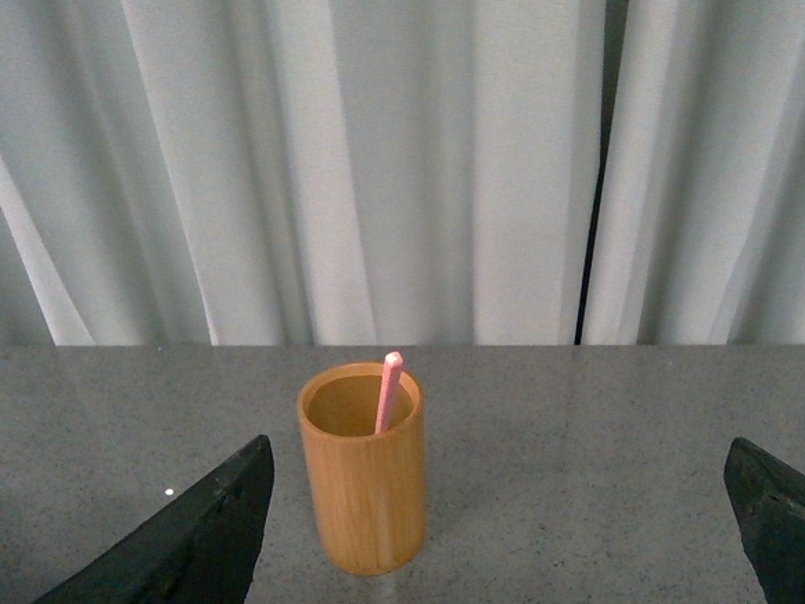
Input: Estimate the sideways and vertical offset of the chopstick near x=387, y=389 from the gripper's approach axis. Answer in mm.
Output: Left: 38 mm, down: 102 mm
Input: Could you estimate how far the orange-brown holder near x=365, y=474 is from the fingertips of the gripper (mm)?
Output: Approx. 257 mm
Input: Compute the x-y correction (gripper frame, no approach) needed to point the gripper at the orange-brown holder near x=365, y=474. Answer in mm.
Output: Left: 58 mm, down: 180 mm
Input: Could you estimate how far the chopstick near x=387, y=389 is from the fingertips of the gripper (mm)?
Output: Approx. 192 mm
